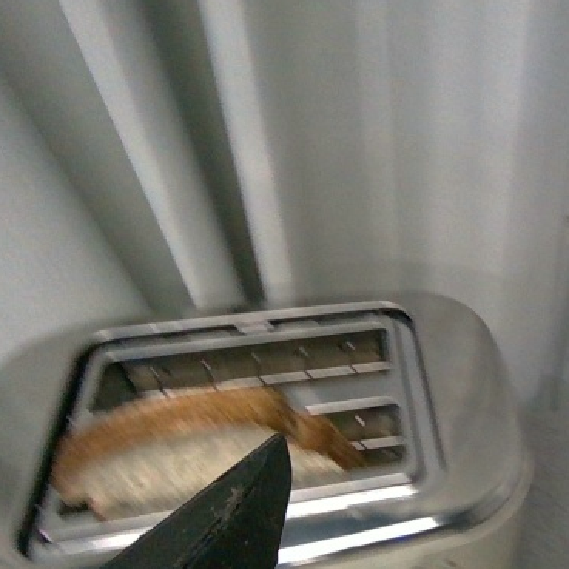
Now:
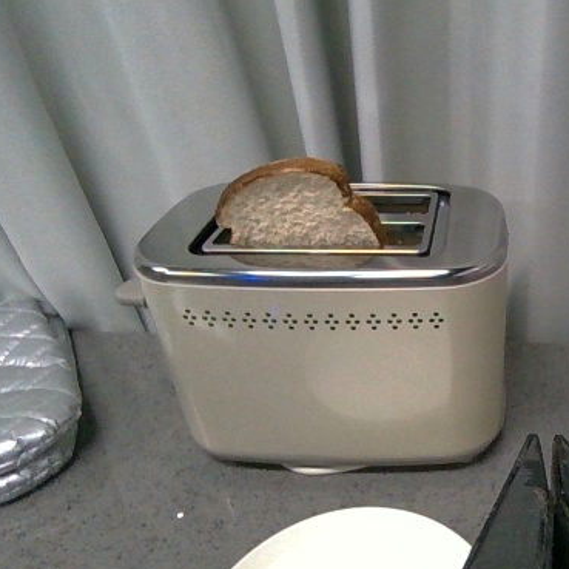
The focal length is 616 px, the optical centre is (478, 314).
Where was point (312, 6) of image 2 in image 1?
[148, 37]
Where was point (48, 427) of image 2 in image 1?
out of view
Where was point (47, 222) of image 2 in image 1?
out of view
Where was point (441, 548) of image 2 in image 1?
out of view
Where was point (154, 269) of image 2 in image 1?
out of view
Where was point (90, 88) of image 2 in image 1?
out of view
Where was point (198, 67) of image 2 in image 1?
out of view
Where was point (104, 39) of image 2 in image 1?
out of view
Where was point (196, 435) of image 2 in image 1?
out of view
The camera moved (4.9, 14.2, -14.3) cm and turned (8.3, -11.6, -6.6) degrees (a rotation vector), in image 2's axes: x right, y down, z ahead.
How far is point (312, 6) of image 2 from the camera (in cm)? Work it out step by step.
Same point in image 1: (148, 37)
Lens distortion: small
With the camera's turn undone = (148, 37) rotated by (-8.3, 11.6, 6.6) degrees = (331, 130)
Parallax in y = 130 - 6 = 124 px
Pixels from centre = 130 - 314 = -184 px
Depth = (focal length * move down - pixels from centre * move ahead) / parallax = (616 * 14.2 - (-184) * (-14.3)) / 124 = (8747.2 - 2631.2) / 124 = 6116 / 124 = 49.3 cm
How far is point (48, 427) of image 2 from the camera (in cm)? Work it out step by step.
Same point in image 1: out of view, so can't triangulate
Estimated depth ~ 46.1 cm
